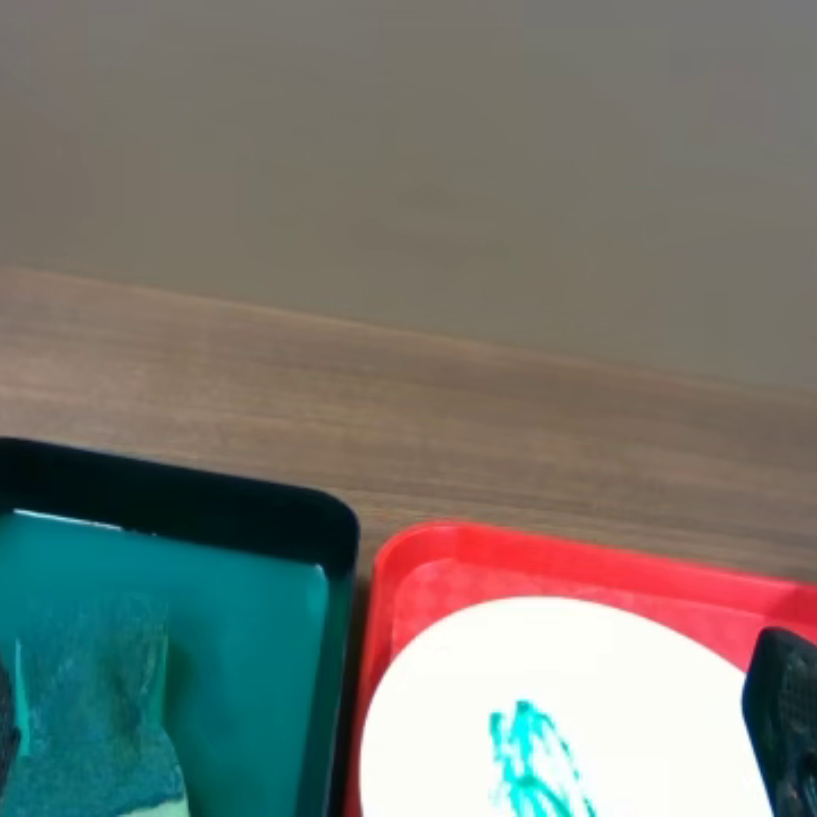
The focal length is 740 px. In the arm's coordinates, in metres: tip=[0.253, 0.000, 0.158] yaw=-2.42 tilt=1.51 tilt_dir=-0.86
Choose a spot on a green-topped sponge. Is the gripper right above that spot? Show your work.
Green-topped sponge: pixel (94, 770)
Where the gripper would land: below the picture
Offset right in the picture ≈ -0.063 m
Offset up in the picture ≈ 0.072 m
Picture right, in the arm's axes = (cos(yaw), sin(yaw)) = (cos(-2.42), sin(-2.42)) = (-0.751, -0.661)
Picture up, in the arm's axes = (-sin(yaw), cos(yaw)) = (0.661, -0.751)
Move = offset right × picture right + offset up × picture up = -0.063 × (-0.751, -0.661) + 0.072 × (0.661, -0.751) = (0.095, -0.012) m
Goal = tip + move = (0.253, 0.000) + (0.095, -0.012) = (0.348, -0.012) m
Length of the move = √(0.095² + (-0.012)²) = 0.096 m
Lined up (within 0.02 m)? 0.096 ≥ 0.02, so no
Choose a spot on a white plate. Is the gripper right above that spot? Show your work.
White plate: pixel (563, 666)
Where the gripper would land: below the picture
Offset right in the picture ≈ 0.108 m
Offset up in the picture ≈ 0.155 m
Picture right, in the arm's axes = (cos(yaw), sin(yaw)) = (cos(-2.42), sin(-2.42)) = (-0.751, -0.661)
Picture up, in the arm's axes = (-sin(yaw), cos(yaw)) = (0.661, -0.751)
Move = offset right × picture right + offset up × picture up = 0.108 × (-0.751, -0.661) + 0.155 × (0.661, -0.751) = (0.021, -0.188) m
Goal = tip + move = (0.253, 0.000) + (0.021, -0.188) = (0.274, -0.188) m
Length of the move = √(0.021² + (-0.188)²) = 0.189 m
Lined up (within 0.02 m)? 0.189 ≥ 0.02, so no
